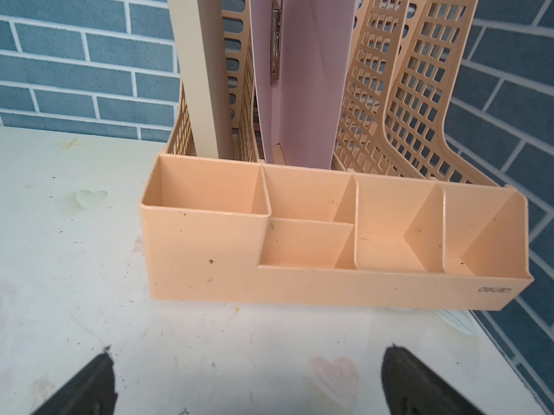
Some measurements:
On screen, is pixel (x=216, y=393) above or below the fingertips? below
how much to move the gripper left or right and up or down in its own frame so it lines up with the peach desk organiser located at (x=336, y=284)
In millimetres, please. right: 77 mm, down: 74 mm
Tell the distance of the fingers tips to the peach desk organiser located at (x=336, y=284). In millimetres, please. about 159 mm
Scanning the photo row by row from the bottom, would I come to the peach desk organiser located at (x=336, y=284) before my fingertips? no
